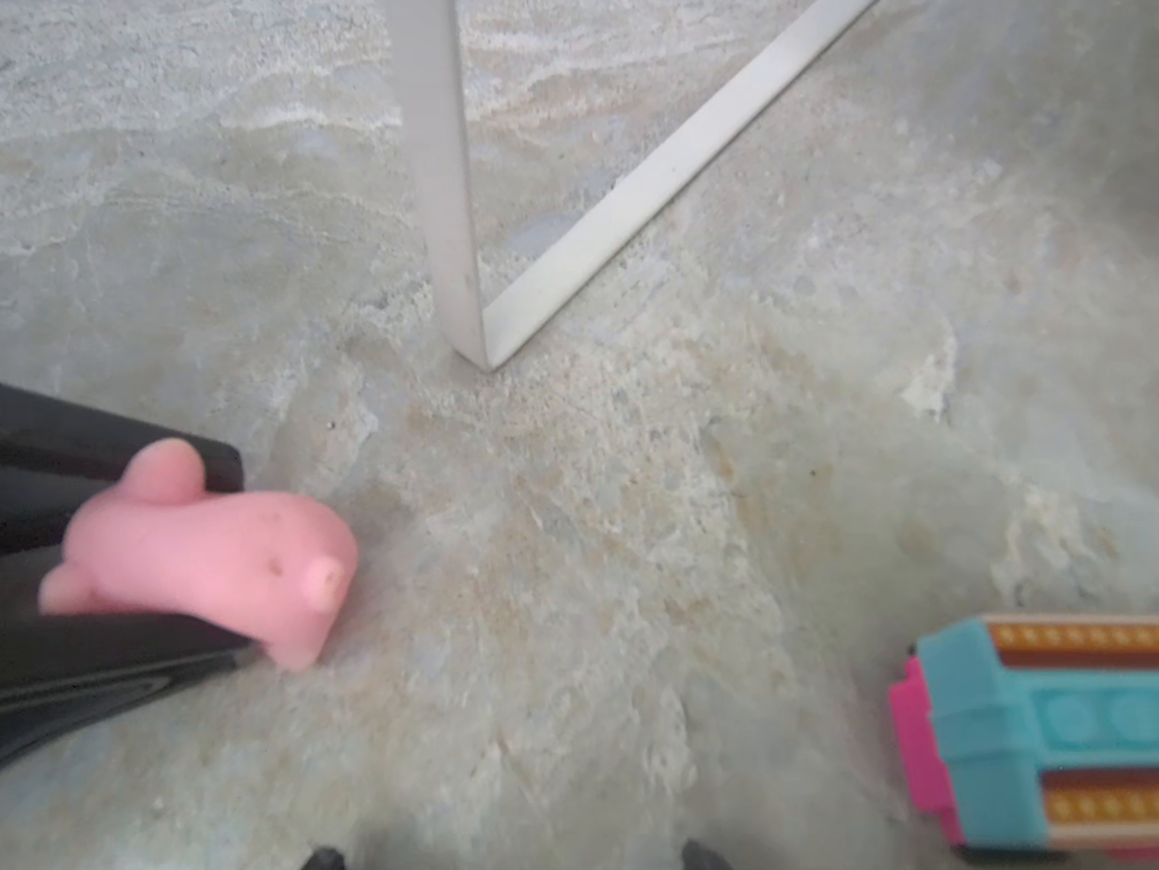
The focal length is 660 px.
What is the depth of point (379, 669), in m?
0.114
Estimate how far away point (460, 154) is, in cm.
9.3
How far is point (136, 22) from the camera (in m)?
0.191
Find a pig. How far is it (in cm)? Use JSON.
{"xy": [217, 564], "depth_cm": 9.2}
